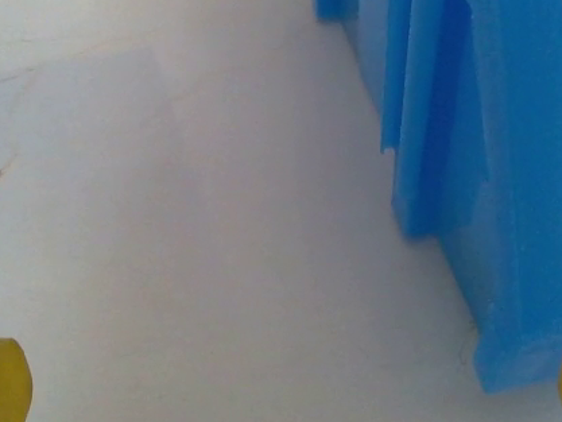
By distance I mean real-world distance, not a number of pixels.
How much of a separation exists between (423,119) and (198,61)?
154mm

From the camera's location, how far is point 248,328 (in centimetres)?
17.0

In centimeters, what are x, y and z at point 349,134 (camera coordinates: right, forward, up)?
(2.8, 21.7, 3.2)

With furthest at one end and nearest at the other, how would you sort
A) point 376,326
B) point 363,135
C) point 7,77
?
point 7,77, point 363,135, point 376,326

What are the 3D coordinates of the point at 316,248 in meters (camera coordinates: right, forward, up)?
(0.012, 0.185, -0.013)

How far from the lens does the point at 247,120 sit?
228mm

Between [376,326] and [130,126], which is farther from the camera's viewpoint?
[130,126]

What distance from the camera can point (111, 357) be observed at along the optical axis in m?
0.168

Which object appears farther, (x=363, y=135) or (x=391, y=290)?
(x=363, y=135)

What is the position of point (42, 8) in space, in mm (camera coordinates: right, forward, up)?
(-141, 304, 120)

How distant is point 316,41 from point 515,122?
0.184 metres

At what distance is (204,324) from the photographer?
172 mm

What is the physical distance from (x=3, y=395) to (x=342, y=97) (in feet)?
0.582

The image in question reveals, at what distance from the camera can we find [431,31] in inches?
4.49

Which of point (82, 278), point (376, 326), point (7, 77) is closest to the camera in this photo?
point (376, 326)

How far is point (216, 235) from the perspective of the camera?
19.2 cm

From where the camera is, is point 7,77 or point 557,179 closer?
point 557,179

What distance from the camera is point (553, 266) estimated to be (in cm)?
10.1

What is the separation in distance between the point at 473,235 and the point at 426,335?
3.9cm

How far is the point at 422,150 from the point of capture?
0.469 ft

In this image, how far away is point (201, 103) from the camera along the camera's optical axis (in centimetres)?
23.8

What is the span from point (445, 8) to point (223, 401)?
12.0 centimetres
